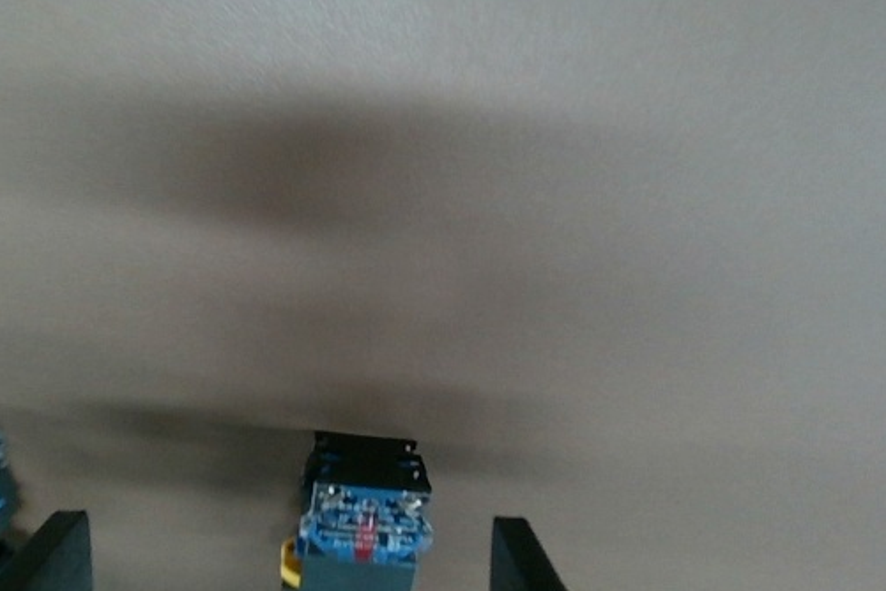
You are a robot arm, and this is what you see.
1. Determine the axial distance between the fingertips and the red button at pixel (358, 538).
2.1 centimeters.
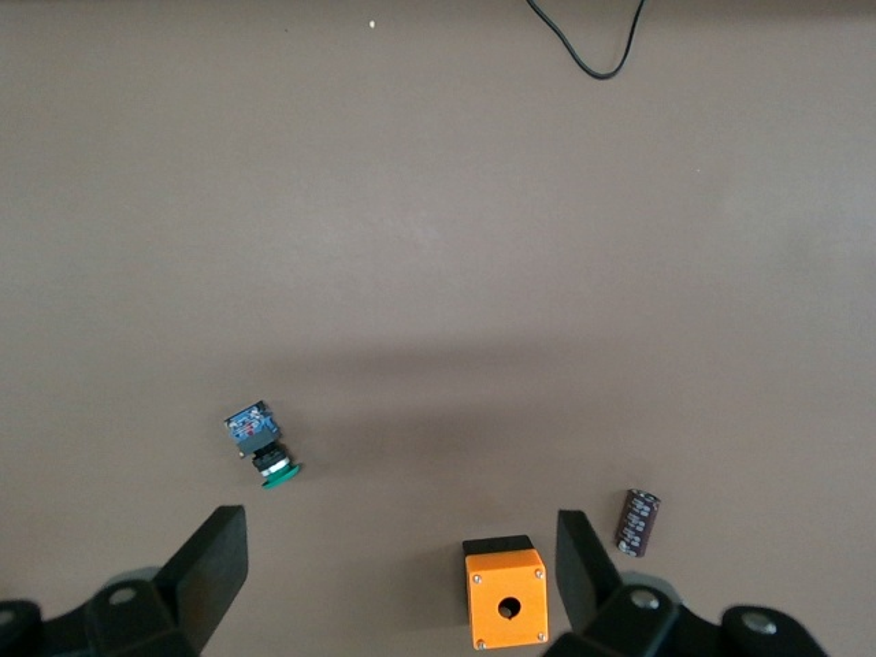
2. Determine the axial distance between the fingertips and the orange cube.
32.0 centimeters.
